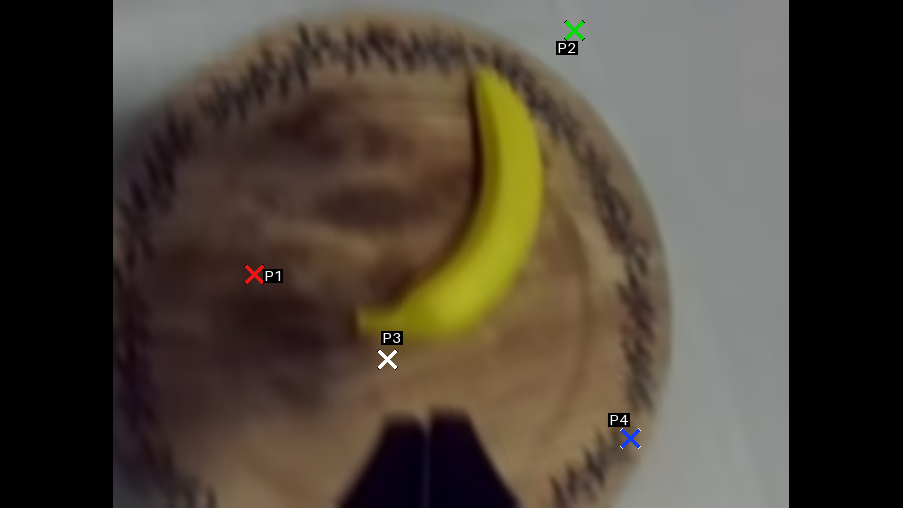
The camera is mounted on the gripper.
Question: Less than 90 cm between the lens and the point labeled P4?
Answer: yes

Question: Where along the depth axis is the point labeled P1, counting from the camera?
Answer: about 39.4 cm

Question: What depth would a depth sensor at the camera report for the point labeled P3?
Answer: about 41.1 cm

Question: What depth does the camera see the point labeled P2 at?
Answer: about 46.9 cm

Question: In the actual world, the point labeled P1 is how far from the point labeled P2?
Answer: about 23.0 cm

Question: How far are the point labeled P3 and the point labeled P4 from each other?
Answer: about 14.0 cm

